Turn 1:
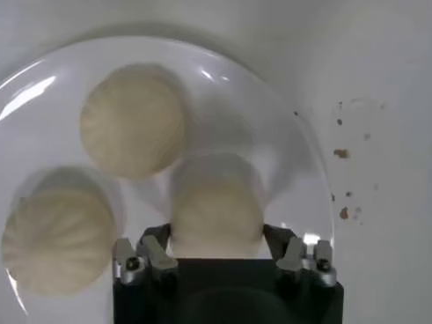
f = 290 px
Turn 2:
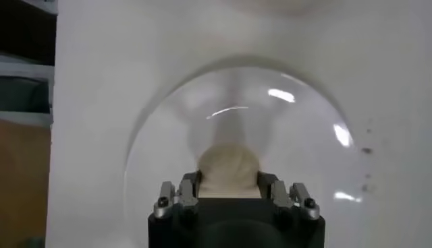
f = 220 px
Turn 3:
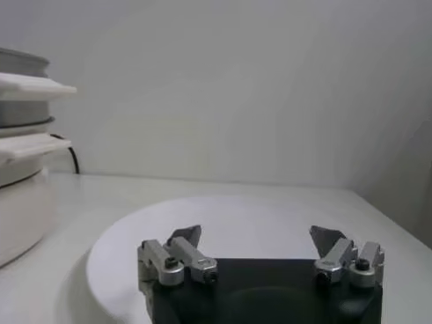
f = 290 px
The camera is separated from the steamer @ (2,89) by 26.4 cm.
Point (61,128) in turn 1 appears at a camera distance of 22.0 cm.
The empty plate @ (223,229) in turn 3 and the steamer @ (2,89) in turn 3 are 29.8 cm apart.
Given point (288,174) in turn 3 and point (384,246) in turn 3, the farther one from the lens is point (288,174) in turn 3.
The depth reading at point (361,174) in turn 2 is 32.3 cm.
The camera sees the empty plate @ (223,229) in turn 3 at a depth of 42.3 cm.
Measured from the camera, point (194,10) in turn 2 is 29.8 cm away.
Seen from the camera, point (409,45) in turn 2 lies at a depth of 32.0 cm.
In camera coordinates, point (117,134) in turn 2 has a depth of 29.5 cm.
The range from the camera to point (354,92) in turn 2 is 31.8 cm.
